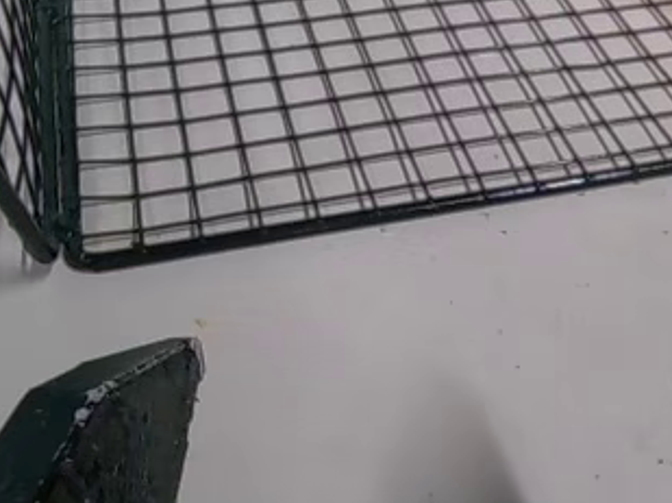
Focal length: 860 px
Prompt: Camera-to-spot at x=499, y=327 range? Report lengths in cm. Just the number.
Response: 16.9

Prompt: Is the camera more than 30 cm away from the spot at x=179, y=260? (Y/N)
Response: N.

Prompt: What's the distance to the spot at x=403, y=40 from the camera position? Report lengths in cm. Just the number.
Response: 23.9

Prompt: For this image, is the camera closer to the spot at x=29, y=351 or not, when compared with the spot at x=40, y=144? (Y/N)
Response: Y.

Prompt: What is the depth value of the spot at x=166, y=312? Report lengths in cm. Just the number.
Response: 17.4

